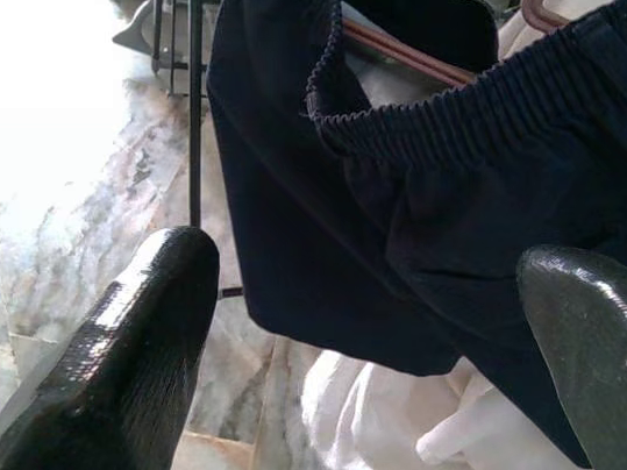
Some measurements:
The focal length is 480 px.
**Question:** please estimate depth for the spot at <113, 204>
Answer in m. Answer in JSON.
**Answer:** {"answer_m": 0.950}

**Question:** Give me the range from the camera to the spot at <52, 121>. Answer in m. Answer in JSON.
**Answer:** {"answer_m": 1.056}

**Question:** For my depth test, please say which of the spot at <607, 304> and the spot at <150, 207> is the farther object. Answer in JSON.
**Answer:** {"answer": "spot at <150, 207>"}

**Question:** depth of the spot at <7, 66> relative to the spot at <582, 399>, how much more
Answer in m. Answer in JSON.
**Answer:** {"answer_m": 1.058}

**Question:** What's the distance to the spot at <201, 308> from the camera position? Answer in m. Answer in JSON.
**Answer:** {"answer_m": 0.092}

